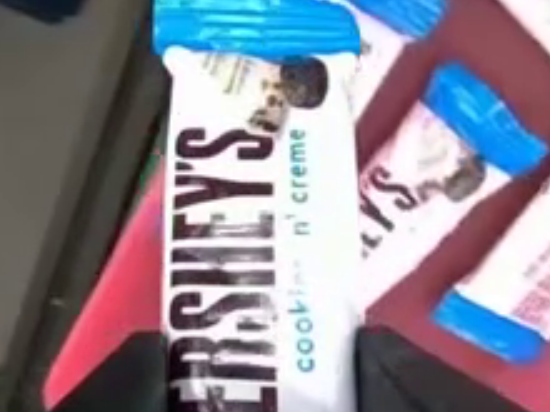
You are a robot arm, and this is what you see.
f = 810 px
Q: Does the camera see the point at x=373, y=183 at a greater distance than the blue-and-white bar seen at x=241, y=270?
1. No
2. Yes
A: 2. Yes
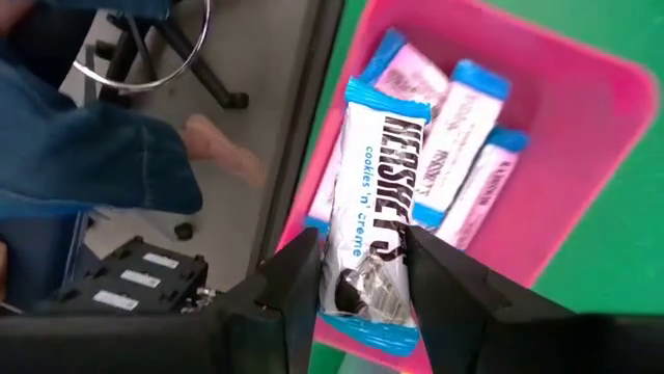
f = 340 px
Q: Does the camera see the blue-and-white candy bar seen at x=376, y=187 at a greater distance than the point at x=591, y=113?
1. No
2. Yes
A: 1. No
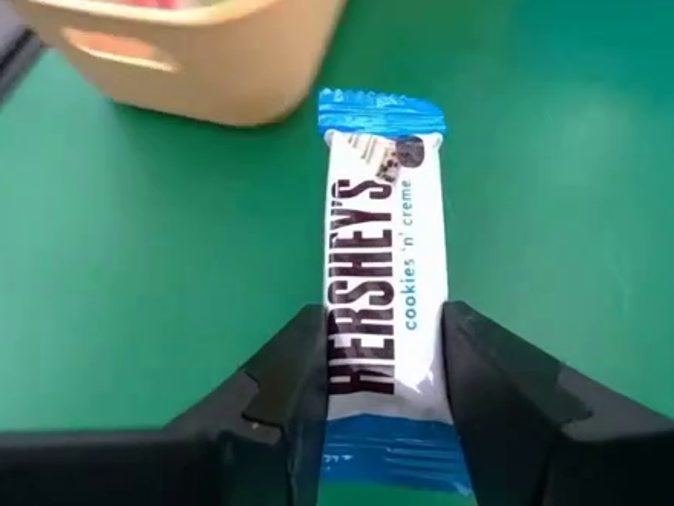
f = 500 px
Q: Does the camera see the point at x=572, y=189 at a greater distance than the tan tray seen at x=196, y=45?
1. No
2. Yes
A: 2. Yes
